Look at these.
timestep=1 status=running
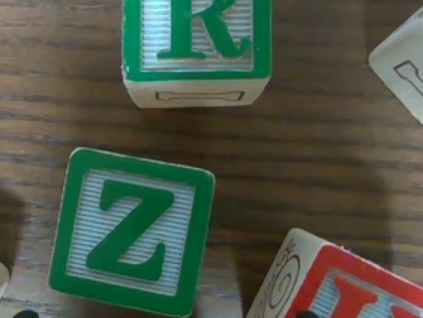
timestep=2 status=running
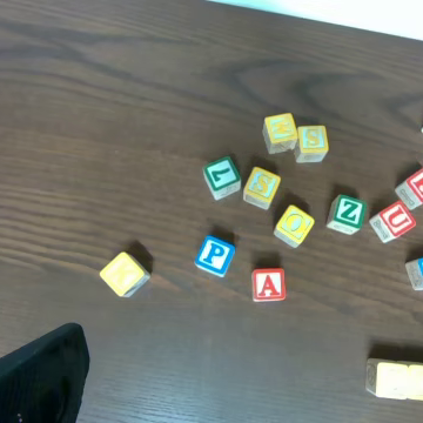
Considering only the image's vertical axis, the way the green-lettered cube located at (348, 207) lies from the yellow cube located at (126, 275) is up.
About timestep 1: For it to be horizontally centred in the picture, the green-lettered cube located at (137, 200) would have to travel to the right.
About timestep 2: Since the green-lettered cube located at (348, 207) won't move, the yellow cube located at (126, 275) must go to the right in the image to meet it.
